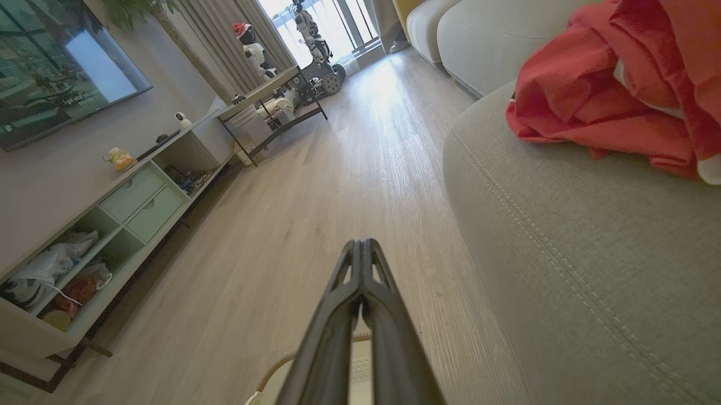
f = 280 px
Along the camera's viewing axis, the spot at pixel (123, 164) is 5.7 feet out.
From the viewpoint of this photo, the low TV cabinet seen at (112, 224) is 4.6 feet away.
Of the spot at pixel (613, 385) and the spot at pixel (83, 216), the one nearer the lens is the spot at pixel (613, 385).
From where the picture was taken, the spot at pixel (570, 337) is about 0.6 feet away.
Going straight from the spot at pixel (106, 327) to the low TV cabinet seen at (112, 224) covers 1.7 feet.
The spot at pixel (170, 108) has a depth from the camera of 8.0 feet.
